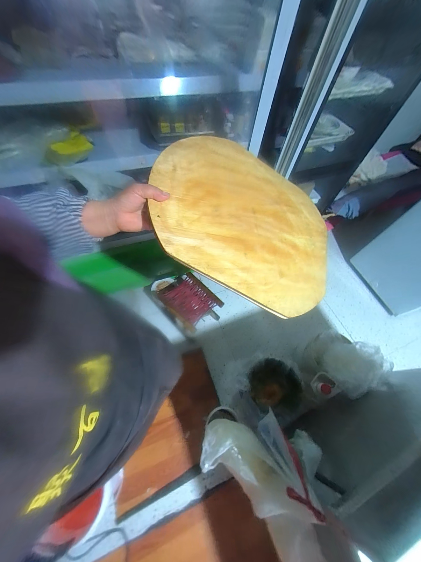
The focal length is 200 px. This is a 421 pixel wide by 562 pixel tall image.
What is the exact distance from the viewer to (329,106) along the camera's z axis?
70.4cm

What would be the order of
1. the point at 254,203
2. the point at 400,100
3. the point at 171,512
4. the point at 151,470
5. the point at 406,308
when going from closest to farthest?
the point at 254,203, the point at 400,100, the point at 171,512, the point at 151,470, the point at 406,308

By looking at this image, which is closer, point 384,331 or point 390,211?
point 384,331

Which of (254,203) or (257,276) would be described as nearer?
(257,276)

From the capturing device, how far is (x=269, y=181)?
1.484 ft

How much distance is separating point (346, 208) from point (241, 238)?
1133mm

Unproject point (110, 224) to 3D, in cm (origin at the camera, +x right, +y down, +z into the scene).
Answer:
(-16.4, -9.3, 32.1)

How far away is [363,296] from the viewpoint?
3.788 ft

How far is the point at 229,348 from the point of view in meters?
1.065

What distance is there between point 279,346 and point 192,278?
1.928ft

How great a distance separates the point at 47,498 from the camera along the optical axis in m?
0.174

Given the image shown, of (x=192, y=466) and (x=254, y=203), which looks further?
(x=192, y=466)

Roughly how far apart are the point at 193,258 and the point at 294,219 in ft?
0.868

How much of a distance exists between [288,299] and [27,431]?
1.162ft

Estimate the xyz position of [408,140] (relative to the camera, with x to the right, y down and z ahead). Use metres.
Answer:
(1.313, -0.930, 1.299)

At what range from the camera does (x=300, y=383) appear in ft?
2.544

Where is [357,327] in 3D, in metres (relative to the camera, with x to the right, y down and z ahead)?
(0.802, 0.254, 1.065)

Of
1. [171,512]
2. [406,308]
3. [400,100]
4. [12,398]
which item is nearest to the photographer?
[12,398]

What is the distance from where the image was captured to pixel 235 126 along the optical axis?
0.741 metres

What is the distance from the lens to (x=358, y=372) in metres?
0.737

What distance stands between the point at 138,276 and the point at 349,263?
1.276 metres

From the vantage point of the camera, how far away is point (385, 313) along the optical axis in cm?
109.2

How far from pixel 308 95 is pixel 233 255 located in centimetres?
54.0
